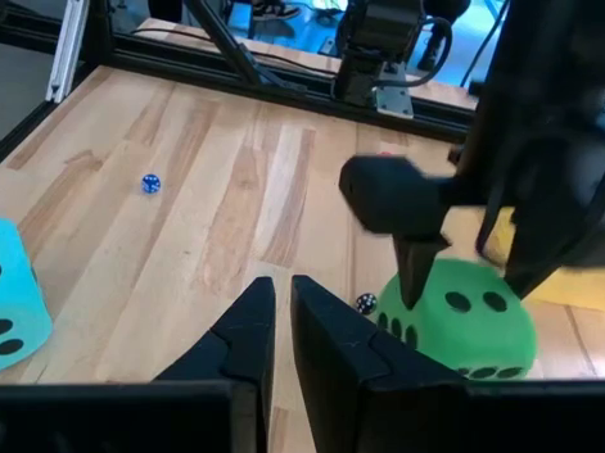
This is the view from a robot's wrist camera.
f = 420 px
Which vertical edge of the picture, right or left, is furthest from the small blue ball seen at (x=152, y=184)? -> right
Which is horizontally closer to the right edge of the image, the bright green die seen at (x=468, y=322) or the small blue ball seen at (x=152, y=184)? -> the bright green die
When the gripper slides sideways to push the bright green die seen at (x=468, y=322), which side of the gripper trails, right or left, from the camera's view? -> left
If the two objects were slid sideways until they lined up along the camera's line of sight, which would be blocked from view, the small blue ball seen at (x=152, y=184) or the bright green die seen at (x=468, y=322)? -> the small blue ball
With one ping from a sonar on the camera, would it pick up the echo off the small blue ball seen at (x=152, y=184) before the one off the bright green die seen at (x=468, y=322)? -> no
